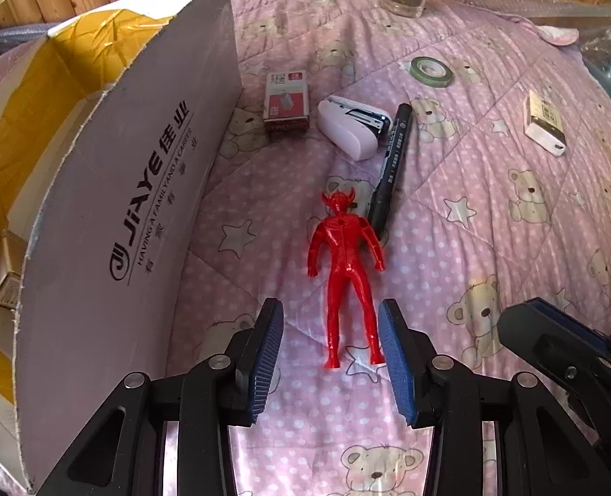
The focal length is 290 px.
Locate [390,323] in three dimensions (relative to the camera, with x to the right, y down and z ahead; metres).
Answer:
(0.030, 0.028, 0.100)

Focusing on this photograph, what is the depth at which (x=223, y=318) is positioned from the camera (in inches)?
6.98

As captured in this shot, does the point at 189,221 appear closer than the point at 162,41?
No

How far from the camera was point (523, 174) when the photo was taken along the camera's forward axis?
0.22m

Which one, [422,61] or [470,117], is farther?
[422,61]

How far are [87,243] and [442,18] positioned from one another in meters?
0.54

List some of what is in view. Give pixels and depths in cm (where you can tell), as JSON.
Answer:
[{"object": "staple box", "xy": [285, 99], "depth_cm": 22.4}, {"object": "open cardboard box", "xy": [109, 201], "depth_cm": 10.3}, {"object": "black marker", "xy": [391, 168], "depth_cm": 20.6}, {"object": "white stapler", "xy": [353, 125], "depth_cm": 20.5}, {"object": "small gold box", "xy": [7, 270]}, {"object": "tissue pack", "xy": [543, 128], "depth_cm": 21.7}]

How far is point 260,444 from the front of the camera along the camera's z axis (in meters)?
0.15

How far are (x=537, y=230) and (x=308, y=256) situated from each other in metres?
0.20

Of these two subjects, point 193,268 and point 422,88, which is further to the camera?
point 422,88

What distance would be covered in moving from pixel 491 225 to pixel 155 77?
0.822 ft

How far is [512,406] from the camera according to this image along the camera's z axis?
0.06 m

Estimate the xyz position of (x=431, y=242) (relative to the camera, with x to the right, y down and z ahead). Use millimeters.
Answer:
(90, -4, 197)

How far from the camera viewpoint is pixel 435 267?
0.19 m

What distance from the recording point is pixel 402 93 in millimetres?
250

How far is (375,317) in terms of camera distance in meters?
0.17

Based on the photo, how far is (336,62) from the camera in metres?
0.26

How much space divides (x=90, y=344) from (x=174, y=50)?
14.8 cm
